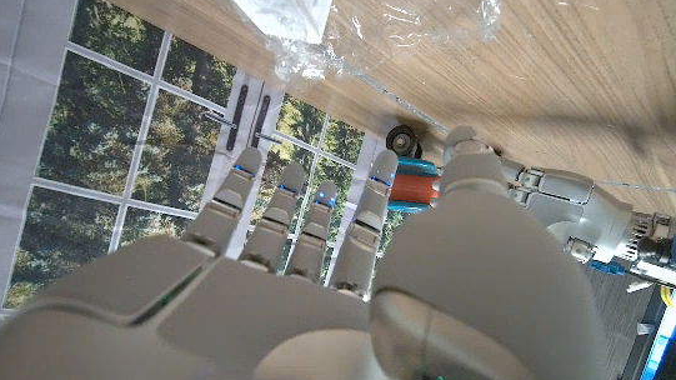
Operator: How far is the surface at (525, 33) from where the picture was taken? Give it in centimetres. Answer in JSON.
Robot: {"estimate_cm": 21.9}
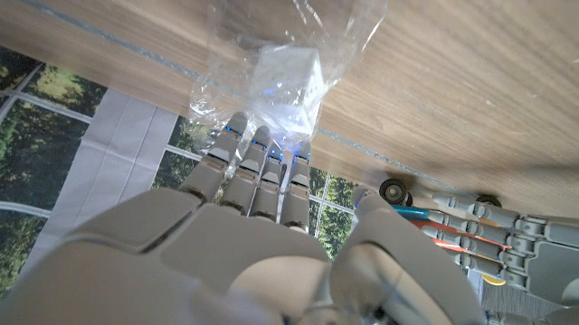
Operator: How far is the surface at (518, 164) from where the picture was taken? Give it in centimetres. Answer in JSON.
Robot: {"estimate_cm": 25.9}
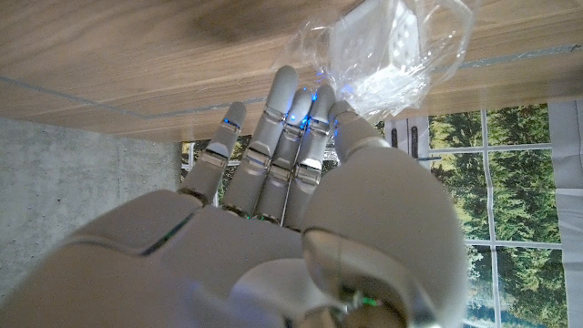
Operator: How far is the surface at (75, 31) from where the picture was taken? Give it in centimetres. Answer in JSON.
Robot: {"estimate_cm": 17.0}
